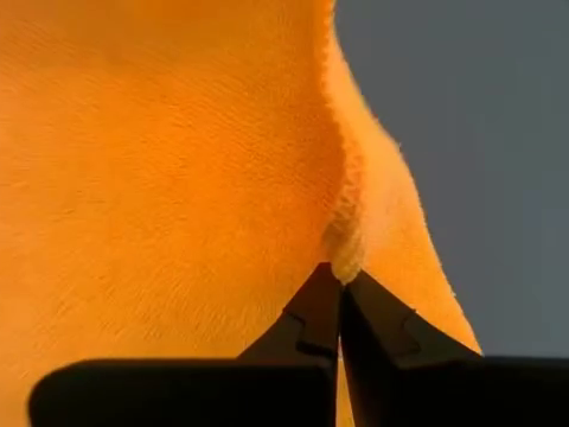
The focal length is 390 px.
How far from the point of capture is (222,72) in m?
0.140

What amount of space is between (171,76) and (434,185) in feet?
0.347

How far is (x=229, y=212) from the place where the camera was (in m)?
0.132

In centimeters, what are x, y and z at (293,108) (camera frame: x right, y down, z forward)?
(0.3, -3.7, 13.7)

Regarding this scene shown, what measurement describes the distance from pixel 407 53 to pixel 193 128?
3.61 inches

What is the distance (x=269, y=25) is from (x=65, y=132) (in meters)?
0.083

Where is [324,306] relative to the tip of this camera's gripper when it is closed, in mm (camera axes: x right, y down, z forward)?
(-6, -1, -33)

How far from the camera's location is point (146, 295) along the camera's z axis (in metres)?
0.128

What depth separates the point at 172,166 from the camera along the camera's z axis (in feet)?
0.446

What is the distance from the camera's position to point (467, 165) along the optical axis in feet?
0.484

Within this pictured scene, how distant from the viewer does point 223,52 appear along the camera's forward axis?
0.460 feet

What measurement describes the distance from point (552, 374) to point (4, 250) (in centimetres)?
15.4

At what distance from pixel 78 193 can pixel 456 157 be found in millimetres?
140

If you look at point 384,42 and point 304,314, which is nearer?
point 304,314

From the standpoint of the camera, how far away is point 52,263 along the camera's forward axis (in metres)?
0.130

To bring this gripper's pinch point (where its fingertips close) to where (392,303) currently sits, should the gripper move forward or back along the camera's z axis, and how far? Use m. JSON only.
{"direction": "back", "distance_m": 0.031}

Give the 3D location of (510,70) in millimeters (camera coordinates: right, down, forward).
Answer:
(98, -62, 161)

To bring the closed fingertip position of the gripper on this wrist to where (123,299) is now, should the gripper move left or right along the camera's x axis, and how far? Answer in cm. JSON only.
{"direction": "left", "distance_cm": 6.7}

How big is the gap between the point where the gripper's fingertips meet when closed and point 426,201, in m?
0.057

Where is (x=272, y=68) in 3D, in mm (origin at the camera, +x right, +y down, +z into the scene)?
(-4, -53, 139)

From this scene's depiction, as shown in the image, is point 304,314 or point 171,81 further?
point 171,81

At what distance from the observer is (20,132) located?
0.451ft

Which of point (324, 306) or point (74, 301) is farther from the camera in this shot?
point (74, 301)

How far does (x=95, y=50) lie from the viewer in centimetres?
14.2

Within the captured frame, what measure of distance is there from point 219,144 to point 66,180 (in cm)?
5.5
